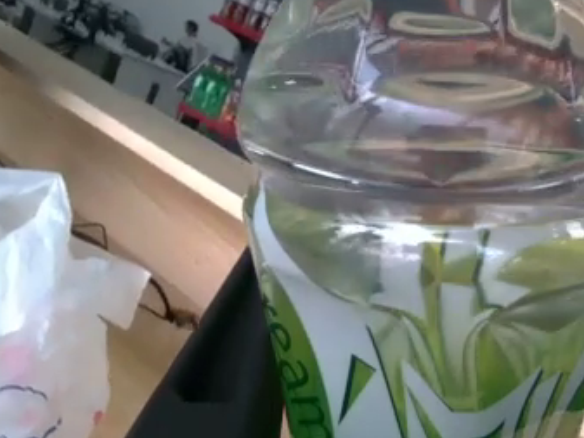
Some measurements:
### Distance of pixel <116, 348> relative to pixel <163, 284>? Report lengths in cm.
13.3 cm

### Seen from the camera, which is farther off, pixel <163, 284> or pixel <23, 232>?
Pixel <163, 284>

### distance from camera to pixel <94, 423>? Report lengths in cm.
39.0 cm

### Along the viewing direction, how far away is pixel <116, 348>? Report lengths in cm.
52.3 cm

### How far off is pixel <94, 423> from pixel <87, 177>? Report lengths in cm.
41.2 cm

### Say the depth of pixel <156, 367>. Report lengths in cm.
50.9 cm

